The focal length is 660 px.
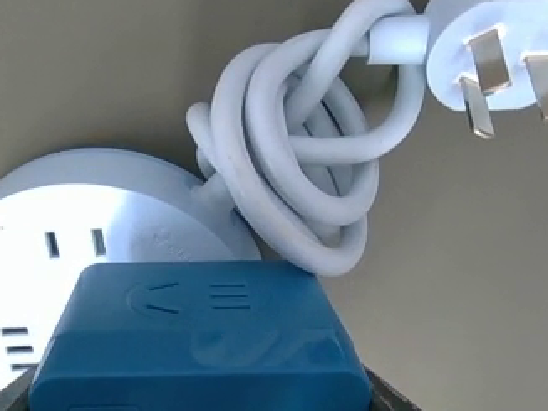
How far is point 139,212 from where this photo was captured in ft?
0.537

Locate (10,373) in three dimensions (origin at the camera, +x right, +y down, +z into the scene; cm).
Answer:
(-7.7, 4.8, 18.1)

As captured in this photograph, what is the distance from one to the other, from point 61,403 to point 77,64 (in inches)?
4.38

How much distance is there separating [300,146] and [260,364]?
66mm

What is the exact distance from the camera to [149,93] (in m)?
0.189

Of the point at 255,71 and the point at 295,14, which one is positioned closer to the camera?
the point at 255,71

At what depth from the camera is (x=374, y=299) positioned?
0.700 ft

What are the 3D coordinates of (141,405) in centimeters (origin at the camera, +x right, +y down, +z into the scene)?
(-2.2, 3.3, 10.4)

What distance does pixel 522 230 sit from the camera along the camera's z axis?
20.6 cm

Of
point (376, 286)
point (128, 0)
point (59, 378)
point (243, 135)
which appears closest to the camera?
point (59, 378)

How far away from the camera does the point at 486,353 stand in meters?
0.221

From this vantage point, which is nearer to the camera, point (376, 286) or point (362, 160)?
point (362, 160)

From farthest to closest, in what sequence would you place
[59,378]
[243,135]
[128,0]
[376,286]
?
[376,286], [128,0], [243,135], [59,378]

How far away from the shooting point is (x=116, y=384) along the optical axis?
0.103 m

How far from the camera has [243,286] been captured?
139mm

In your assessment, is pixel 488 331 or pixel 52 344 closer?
pixel 52 344

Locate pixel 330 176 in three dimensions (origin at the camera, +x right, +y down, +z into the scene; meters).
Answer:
(0.014, -0.007, 0.172)

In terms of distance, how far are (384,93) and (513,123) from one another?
0.038 meters

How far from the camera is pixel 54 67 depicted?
185 millimetres

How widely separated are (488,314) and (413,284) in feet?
0.090

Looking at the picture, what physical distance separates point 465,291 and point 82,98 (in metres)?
0.131

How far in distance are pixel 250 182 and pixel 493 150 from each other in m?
0.085

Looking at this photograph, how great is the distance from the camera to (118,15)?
181mm
